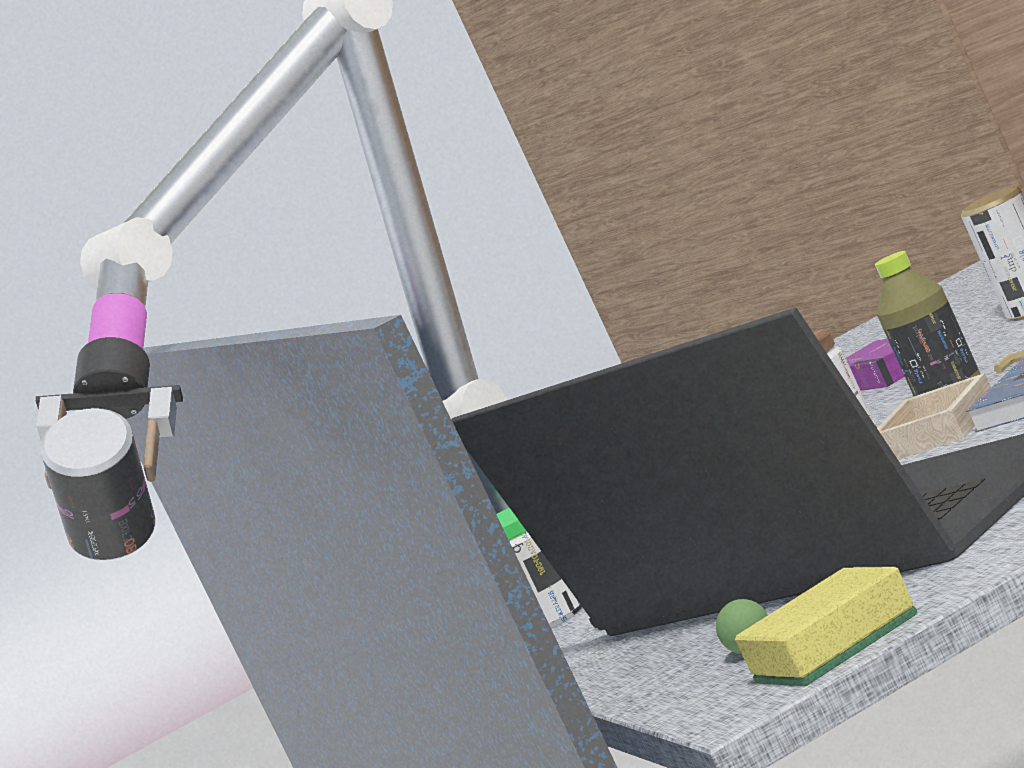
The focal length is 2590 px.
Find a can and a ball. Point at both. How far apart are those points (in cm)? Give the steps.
Can: at (98, 484), depth ≈ 205.1 cm
Ball: at (737, 621), depth ≈ 187.2 cm
Offset across the image ≈ 49.9 cm
Depth offset = 205.1 - 187.2 = 17.9 cm
Total distance = √(offset across the image² + depth offset²) = √(49.9² + 17.9²) = 53.0 cm
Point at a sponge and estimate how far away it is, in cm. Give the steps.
Location: (826, 626)
Edge pixels: (751, 673), (901, 578)
Size in the image = √((901 - 751)² + (673 - 578)²) = 178 px
True size ≈ 12.3 cm
Depth = focal length × true size / size in the image = 2590 × 12.3 / 178 = 179.0 cm
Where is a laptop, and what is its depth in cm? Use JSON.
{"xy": [725, 478], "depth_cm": 194.3}
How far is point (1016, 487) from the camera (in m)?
1.954
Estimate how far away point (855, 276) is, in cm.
649.0
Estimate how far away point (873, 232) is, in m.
6.367
